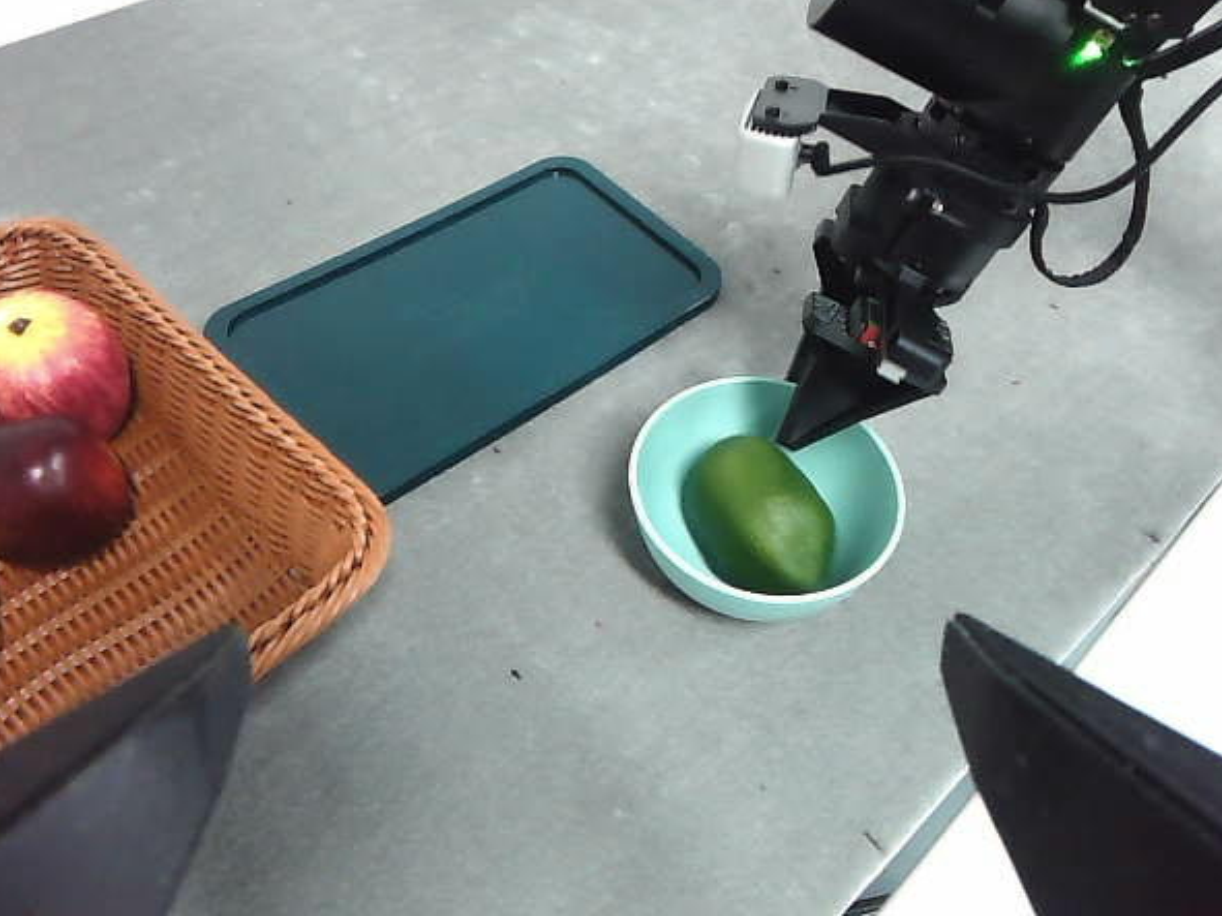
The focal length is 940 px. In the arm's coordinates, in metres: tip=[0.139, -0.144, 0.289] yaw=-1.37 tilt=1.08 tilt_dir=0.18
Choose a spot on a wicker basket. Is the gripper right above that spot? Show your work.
Wicker basket: at (172, 544)
Spot straight below the gripper: below the picture
Offset right in the picture ~ -0.190 m
Offset up in the picture ~ 0.183 m
Picture right, in the arm's axes = (cos(yaw), sin(yaw)) = (cos(-1.37), sin(-1.37)) = (0.199, -0.980)
Picture up, in the arm's axes = (-sin(yaw), cos(yaw)) = (0.980, 0.199)
Move = offset right * picture right + offset up * picture up = -0.190 * (0.199, -0.980) + 0.183 * (0.980, 0.199) = (0.142, 0.223) m
New position = tip + move = (0.139, -0.144) + (0.142, 0.223) = (0.281, 0.079) m
Distance to move = sqrt(0.142**2 + 0.223**2) = 0.264 m
Lined up (within 0.02 m)? 0.264 >= 0.02, so no
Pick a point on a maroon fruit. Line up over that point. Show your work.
Maroon fruit: at (40, 493)
Spot straight below the gripper: below the picture
Offset right in the picture ~ -0.223 m
Offset up in the picture ~ 0.173 m
Picture right, in the arm's axes = (cos(yaw), sin(yaw)) = (cos(-1.37), sin(-1.37)) = (0.199, -0.980)
Picture up, in the arm's axes = (-sin(yaw), cos(yaw)) = (0.980, 0.199)
Move = offset right * picture right + offset up * picture up = -0.223 * (0.199, -0.980) + 0.173 * (0.980, 0.199) = (0.125, 0.253) m
New position = tip + move = (0.139, -0.144) + (0.125, 0.253) = (0.264, 0.109) m
Distance to move = sqrt(0.125**2 + 0.253**2) = 0.282 m
Lined up before the move (within 0.02 m)? 0.282 >= 0.02, so no
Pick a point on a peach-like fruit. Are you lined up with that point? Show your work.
Peach-like fruit: at (44, 362)
Spot straight below the gripper: below the picture
Offset right in the picture ~ -0.238 m
Offset up in the picture ~ 0.233 m
Picture right, in the arm's axes = (cos(yaw), sin(yaw)) = (cos(-1.37), sin(-1.37)) = (0.199, -0.980)
Picture up, in the arm's axes = (-sin(yaw), cos(yaw)) = (0.980, 0.199)
Move = offset right * picture right + offset up * picture up = -0.238 * (0.199, -0.980) + 0.233 * (0.980, 0.199) = (0.181, 0.280) m
New position = tip + move = (0.139, -0.144) + (0.181, 0.280) = (0.320, 0.136) m
Distance to move = sqrt(0.181**2 + 0.280**2) = 0.333 m
Lined up (within 0.02 m)? 0.333 >= 0.02, so no
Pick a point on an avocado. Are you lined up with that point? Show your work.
Avocado: at (761, 515)
Spot straight below the gripper: below the picture
Offset right in the picture ~ 0.075 m
Offset up in the picture ~ 0.182 m
Picture right, in the arm's axes = (cos(yaw), sin(yaw)) = (cos(-1.37), sin(-1.37)) = (0.199, -0.980)
Picture up, in the arm's axes = (-sin(yaw), cos(yaw)) = (0.980, 0.199)
Move = offset right * picture right + offset up * picture up = 0.075 * (0.199, -0.980) + 0.182 * (0.980, 0.199) = (0.193, -0.037) m
New position = tip + move = (0.139, -0.144) + (0.193, -0.037) = (0.332, -0.181) m
Distance to move = sqrt(0.193**2 + (-0.037)**2) = 0.197 m
Lined up (within 0.02 m)? 0.197 >= 0.02, so no
